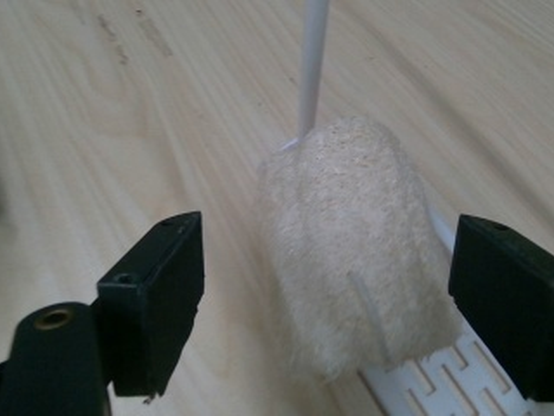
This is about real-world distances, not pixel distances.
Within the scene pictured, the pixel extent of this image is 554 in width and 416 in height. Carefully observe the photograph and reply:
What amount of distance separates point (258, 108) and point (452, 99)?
0.383 ft

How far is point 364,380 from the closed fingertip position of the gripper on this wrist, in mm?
81

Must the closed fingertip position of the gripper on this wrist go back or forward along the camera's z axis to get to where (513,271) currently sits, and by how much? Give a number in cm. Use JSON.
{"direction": "back", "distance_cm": 3.8}

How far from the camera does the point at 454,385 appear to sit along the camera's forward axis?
5.97 inches

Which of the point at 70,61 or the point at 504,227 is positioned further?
the point at 70,61

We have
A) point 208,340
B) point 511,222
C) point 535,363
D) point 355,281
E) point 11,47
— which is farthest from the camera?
point 11,47

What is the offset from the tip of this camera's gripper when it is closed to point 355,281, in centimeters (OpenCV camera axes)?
(1.3, 1.8, 1.0)

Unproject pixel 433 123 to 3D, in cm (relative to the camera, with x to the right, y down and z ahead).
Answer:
(9.1, -4.9, 21.4)

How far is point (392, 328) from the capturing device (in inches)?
4.66

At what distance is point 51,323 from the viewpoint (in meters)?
0.064

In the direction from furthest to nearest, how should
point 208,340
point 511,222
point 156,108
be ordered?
point 156,108 > point 511,222 > point 208,340

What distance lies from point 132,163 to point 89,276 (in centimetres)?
6.3

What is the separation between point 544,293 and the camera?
0.065m

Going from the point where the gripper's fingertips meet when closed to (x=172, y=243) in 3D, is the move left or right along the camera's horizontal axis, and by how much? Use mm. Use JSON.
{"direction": "left", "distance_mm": 35}

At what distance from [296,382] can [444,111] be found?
16.9 centimetres

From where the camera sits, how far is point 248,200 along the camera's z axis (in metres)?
0.193

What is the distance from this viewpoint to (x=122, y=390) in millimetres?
72

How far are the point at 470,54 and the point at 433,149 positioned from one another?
84mm

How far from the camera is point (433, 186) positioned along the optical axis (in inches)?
7.73

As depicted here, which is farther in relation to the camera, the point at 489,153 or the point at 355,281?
the point at 489,153

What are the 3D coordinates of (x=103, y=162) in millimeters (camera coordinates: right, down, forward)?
(-93, -25, 205)

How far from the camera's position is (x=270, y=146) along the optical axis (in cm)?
20.8

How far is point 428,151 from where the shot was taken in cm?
20.6

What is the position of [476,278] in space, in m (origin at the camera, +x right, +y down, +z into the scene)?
(0.047, 0.016, 0.086)

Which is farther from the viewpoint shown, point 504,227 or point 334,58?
point 334,58

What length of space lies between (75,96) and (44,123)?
0.024 metres
